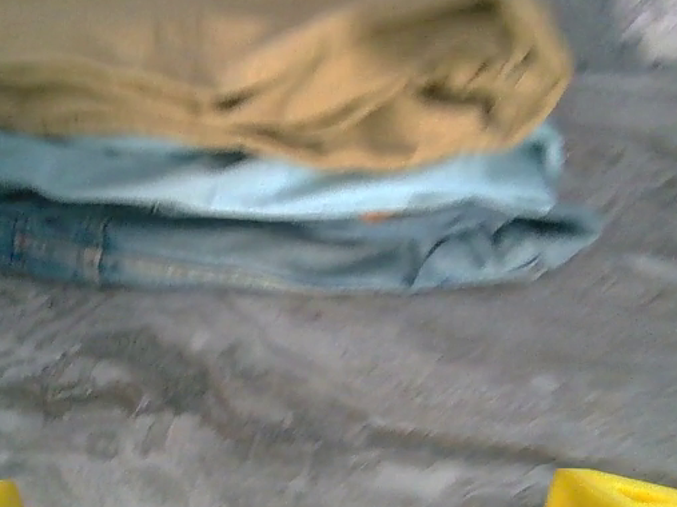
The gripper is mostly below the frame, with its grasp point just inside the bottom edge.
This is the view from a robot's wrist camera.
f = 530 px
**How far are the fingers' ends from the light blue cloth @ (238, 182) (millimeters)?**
202 millimeters from the fingertips.

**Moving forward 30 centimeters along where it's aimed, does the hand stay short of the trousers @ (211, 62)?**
no

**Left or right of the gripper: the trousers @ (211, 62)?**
Confirmed: left.

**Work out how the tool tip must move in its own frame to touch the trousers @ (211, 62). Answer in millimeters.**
Go 30 millimeters left, 71 millimeters up and 191 millimeters forward.

